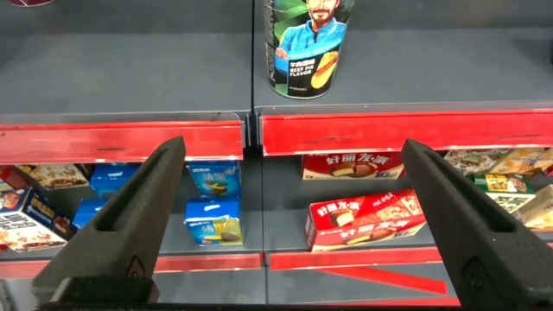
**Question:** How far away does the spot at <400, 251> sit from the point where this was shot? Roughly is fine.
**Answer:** about 61 centimeters

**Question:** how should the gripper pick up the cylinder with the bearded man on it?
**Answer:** grip it gently around the middle of its sides and keep it upright so it doesn't get dented.

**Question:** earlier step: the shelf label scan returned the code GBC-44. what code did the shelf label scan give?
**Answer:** the shelf label scan gave GBC-44.

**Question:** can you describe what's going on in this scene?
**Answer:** a gripper with two dark fingers is facing a grey shelving unit with red edge strips. a cylindrical can with a bearded man on it stands on the upper shelf, and various red, blue and other coloured boxes sit on the shelf below.

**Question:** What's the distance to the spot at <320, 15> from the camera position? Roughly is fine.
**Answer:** about 24 centimeters

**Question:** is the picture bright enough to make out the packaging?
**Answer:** yes, it's evenly lit

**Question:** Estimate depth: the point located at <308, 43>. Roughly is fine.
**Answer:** about 25 centimeters

